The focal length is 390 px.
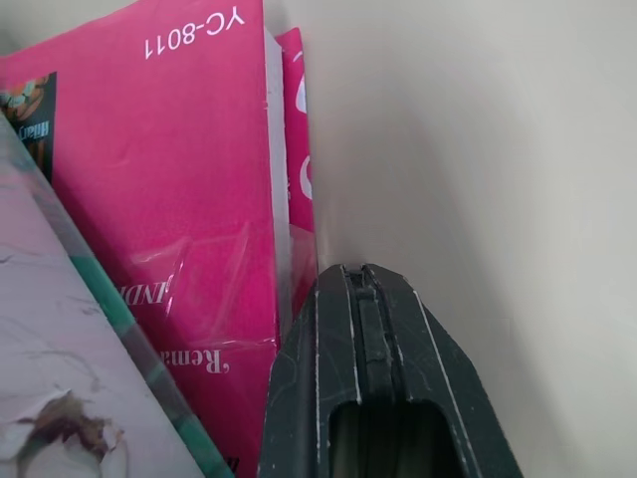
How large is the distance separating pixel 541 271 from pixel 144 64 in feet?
0.377

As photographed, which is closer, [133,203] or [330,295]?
[330,295]

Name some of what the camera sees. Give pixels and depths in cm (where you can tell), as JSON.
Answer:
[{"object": "pink book", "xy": [188, 169], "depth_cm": 9.9}, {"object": "pale table", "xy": [498, 148], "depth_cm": 9.6}, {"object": "teal book", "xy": [59, 399]}]

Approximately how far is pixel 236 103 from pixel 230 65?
0.033 ft

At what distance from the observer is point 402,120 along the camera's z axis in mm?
104

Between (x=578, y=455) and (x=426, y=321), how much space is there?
0.169ft

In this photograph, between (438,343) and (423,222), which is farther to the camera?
(423,222)

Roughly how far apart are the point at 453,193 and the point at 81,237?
9.5cm

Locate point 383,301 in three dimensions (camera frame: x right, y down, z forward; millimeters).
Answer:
(13, 12, 73)

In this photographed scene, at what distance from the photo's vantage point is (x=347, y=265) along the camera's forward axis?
10.5 cm

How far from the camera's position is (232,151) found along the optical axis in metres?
0.095

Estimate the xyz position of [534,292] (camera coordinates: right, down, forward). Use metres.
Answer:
(0.051, 0.012, 0.090)

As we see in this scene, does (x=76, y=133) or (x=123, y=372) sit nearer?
(x=123, y=372)

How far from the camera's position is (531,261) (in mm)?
91

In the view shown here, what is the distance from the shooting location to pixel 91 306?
0.278 feet

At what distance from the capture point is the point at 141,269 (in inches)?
3.97

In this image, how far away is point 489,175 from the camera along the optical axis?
0.096 meters

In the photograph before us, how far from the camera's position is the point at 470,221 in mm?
96
